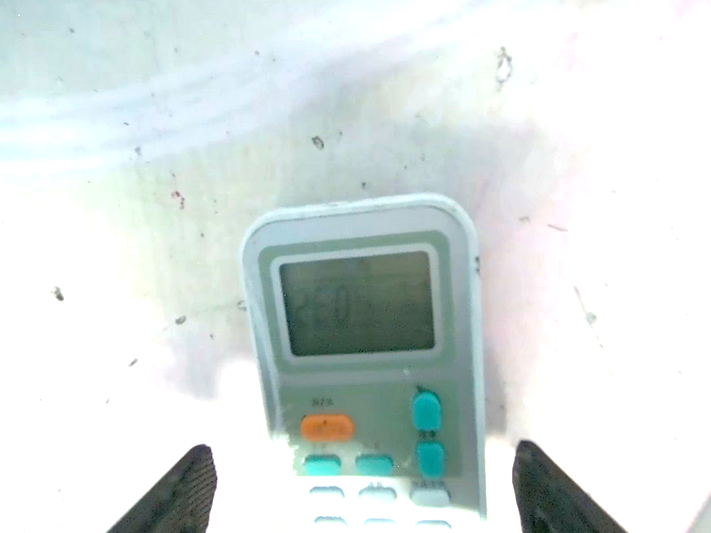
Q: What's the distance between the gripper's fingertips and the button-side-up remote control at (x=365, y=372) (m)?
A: 0.024 m from the fingertips.
